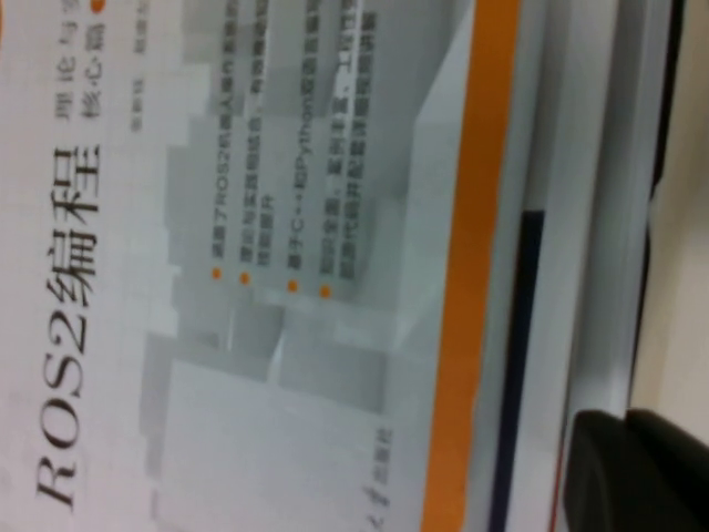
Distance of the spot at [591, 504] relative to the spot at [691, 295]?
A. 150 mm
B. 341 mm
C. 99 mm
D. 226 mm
C
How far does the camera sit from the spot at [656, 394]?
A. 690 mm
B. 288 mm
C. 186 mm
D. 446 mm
C
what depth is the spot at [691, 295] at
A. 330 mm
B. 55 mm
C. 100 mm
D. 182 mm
D
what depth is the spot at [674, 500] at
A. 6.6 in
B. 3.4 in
B
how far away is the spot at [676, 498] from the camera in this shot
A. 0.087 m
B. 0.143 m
A
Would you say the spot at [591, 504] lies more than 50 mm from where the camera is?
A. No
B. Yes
B
